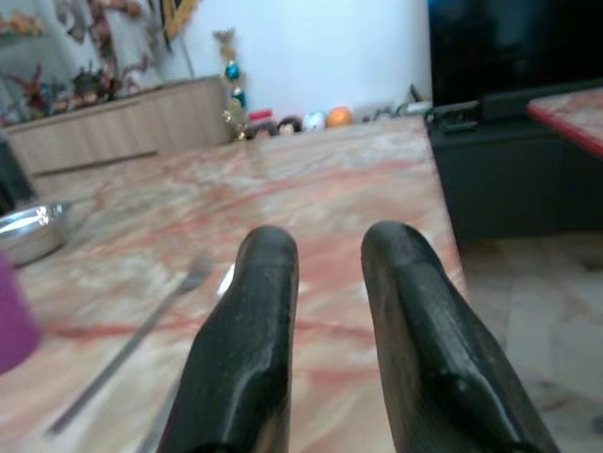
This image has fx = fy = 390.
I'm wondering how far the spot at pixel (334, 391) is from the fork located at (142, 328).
about 169 mm

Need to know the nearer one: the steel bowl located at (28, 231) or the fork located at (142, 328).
the fork

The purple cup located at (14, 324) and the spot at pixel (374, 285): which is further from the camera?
the purple cup located at (14, 324)

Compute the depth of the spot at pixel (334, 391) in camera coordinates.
about 215 mm

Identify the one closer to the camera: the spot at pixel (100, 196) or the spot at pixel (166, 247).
the spot at pixel (166, 247)

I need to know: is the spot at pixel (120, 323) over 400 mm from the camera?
no

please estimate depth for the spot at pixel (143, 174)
about 834 mm

